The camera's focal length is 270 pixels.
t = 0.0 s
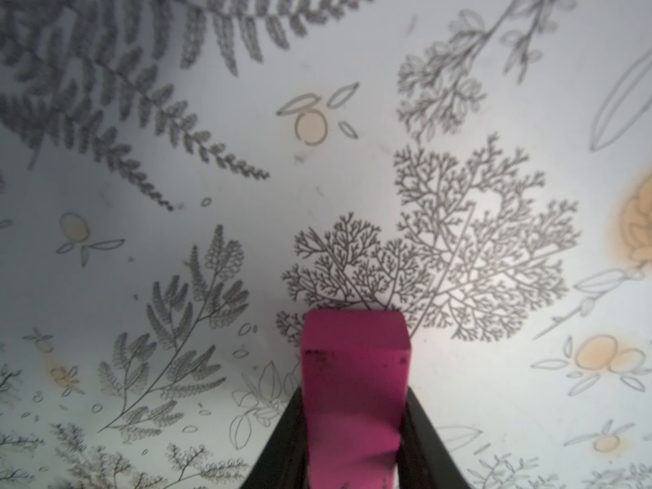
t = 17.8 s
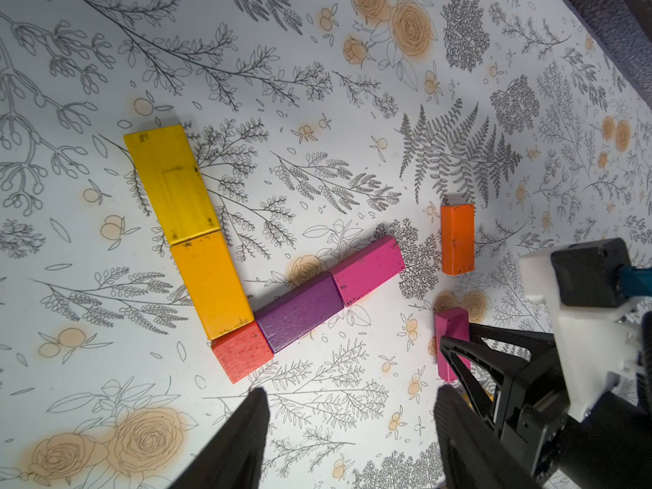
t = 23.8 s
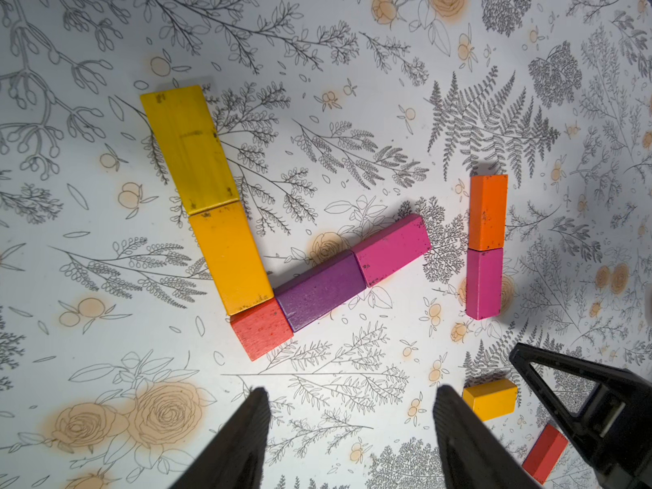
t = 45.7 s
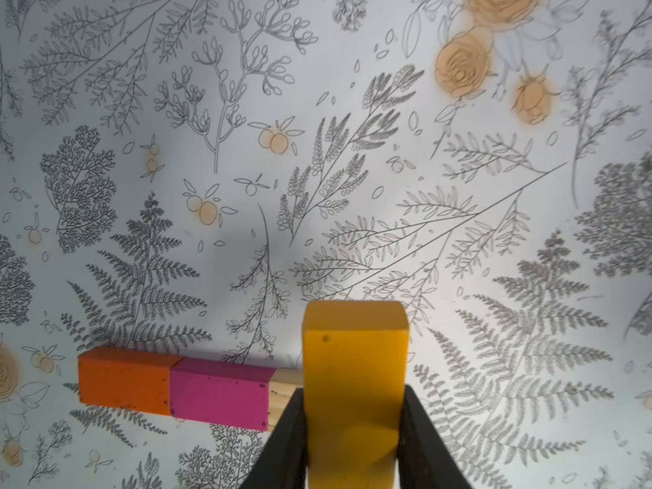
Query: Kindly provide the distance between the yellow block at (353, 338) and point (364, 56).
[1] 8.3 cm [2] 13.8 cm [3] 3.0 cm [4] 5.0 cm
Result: 2
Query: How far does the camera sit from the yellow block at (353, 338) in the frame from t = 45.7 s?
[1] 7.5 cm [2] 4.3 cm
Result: 1
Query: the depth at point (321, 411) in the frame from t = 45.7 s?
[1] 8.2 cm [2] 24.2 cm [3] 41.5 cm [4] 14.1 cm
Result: 1
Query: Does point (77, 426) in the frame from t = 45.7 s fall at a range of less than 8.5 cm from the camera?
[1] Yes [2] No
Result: 2
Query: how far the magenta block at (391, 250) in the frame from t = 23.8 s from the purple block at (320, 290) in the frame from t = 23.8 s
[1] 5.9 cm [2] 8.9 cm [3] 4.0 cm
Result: 1
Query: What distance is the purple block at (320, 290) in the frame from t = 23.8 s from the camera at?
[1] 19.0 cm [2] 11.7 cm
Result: 1
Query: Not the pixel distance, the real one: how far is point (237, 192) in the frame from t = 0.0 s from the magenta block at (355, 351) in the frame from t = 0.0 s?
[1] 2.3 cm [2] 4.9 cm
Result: 2
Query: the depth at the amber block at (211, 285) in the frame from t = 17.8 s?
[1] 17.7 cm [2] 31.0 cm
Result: 1
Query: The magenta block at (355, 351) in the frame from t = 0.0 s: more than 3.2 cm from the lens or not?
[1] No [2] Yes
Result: 2
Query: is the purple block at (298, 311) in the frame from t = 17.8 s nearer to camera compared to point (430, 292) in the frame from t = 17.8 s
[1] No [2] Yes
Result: 2
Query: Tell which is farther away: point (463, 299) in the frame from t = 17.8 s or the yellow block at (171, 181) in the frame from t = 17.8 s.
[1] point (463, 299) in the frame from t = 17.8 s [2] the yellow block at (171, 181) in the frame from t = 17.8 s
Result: 1
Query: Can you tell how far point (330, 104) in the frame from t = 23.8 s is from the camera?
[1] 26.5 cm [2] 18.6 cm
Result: 2
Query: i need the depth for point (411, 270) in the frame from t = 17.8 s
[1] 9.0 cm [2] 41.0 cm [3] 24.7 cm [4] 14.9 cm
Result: 3
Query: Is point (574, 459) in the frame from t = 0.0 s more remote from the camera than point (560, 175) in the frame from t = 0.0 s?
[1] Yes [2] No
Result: 1
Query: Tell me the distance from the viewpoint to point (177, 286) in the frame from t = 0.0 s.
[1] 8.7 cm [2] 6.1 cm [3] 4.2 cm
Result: 1
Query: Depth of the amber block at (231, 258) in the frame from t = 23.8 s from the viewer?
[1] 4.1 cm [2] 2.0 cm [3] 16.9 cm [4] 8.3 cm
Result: 3
